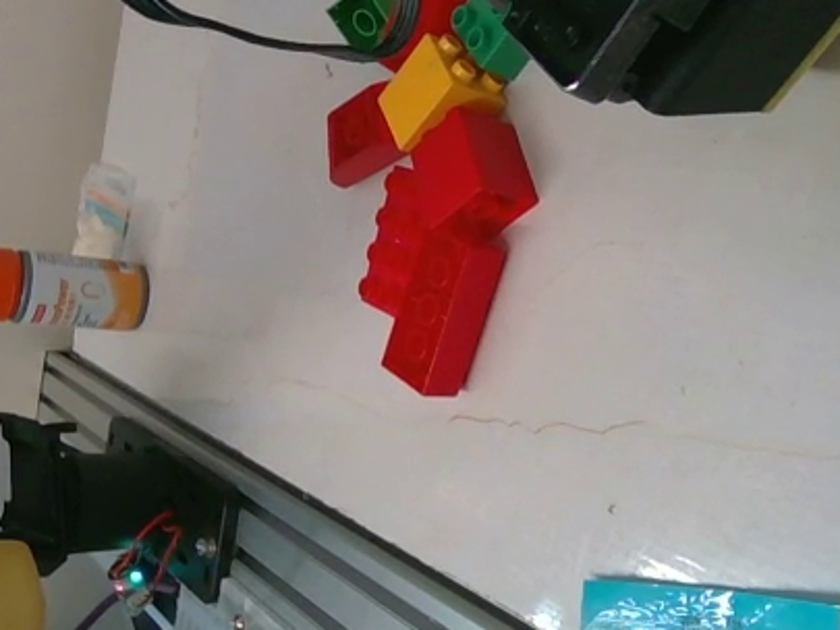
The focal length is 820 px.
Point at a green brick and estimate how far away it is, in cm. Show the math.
Pixel: (480, 23)
Edges: (469, 2), (514, 77)
Span in pixels = √((514 − 469)² + (77 − 2)²) = 87 px
Physical span ≈ 3.5 cm
Distance from the camera = focal length × physical span / span in pixels = 820 × 3.5 / 87 = 33.0 cm
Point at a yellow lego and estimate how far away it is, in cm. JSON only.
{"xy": [438, 79], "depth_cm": 32.7}
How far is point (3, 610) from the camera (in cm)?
8.7
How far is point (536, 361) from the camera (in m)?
0.31
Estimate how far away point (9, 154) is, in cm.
74.1
